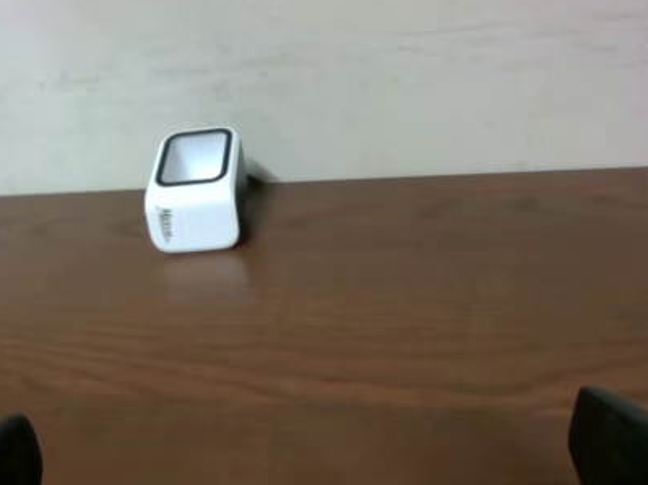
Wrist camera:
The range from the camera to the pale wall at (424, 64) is 21.6 in.
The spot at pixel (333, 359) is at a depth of 14.2 in.
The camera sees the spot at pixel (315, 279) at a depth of 17.6 in.
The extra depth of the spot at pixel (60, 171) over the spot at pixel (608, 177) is 4.5 in.
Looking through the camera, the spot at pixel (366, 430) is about 12.0 in away.
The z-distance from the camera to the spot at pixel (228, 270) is 18.8 in.
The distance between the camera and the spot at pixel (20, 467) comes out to 3.4 in.
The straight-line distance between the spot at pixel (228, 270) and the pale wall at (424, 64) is 11.4 in.
